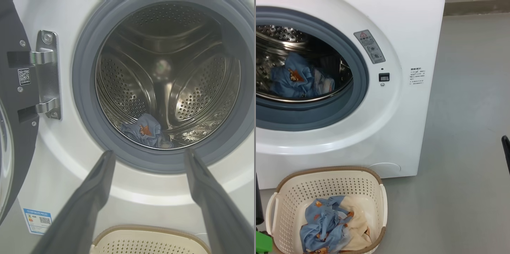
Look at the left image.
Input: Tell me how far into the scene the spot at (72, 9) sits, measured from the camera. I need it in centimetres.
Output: Looks like 25.6 cm.
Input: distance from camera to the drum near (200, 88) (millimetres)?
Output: It's roughly 621 mm from the lens.
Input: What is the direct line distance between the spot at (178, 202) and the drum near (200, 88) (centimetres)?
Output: 43.1 cm
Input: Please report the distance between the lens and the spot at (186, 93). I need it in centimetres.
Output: About 63.3 cm from the camera.
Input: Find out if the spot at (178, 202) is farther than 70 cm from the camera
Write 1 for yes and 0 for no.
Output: 0
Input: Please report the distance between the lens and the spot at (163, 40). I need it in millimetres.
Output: I'd estimate 560 mm.
